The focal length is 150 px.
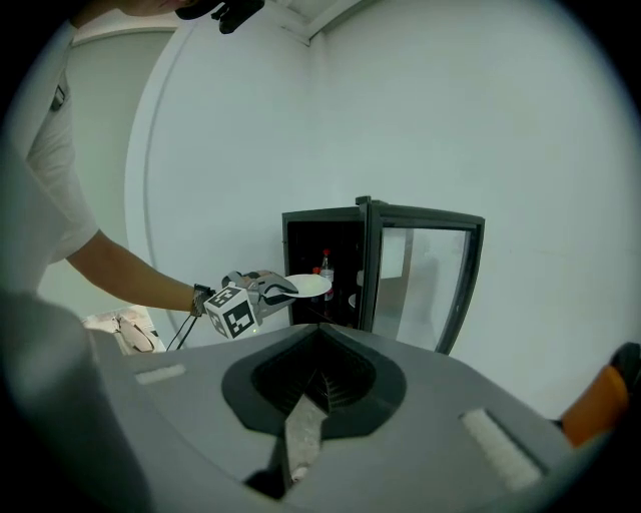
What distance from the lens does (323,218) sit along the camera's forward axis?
0.329 meters

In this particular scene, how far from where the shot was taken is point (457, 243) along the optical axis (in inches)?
11.65

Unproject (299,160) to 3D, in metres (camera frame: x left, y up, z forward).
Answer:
(0.112, 0.474, 0.692)

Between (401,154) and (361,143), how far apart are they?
20.5 centimetres

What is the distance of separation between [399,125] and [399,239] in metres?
0.548

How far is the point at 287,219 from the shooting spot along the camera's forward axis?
16.92 inches

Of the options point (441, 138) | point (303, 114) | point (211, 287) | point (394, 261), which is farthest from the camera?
point (303, 114)

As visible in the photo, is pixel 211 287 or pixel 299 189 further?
pixel 299 189

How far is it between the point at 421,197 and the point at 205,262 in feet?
2.761

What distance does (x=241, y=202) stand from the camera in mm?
550

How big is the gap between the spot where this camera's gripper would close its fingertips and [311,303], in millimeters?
436

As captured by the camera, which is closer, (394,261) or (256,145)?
(394,261)

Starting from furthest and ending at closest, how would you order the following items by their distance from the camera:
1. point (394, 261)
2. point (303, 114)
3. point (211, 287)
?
point (303, 114), point (211, 287), point (394, 261)

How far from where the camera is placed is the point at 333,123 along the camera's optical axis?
0.659 meters

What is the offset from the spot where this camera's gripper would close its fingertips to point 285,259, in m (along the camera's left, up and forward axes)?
(0.109, 0.038, 0.372)

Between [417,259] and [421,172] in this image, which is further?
[421,172]

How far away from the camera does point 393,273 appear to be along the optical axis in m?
0.281

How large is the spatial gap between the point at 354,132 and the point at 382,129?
146 mm

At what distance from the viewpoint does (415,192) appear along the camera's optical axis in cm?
49.8

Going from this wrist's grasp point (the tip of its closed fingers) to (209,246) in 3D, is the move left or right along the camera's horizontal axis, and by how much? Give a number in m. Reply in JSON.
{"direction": "left", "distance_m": 0.416}

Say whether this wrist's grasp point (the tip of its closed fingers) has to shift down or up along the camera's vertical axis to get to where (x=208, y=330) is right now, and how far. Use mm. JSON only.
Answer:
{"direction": "down", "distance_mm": 275}

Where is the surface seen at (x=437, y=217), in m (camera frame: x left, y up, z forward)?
(-0.199, 0.063, 0.222)

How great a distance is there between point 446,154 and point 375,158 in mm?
289

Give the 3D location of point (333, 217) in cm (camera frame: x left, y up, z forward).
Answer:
(-2.3, 7.6, 30.9)

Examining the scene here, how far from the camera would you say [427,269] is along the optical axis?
0.319 meters

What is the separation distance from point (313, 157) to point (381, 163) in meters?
0.373

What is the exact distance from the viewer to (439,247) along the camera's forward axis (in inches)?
11.84
